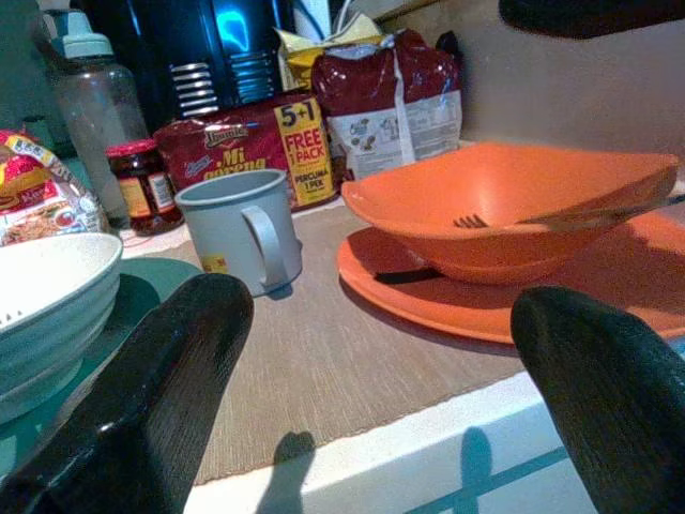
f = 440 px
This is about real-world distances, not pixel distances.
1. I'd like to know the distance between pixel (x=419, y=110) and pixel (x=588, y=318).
45.5 cm
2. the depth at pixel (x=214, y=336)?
8.2 cm
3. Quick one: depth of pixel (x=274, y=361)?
24.6 cm
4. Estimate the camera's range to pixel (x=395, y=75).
47.5 cm
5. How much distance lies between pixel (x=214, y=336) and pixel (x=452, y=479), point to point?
15.3 cm
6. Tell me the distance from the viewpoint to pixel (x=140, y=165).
49.5 cm
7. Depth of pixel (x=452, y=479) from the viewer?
19.0 cm
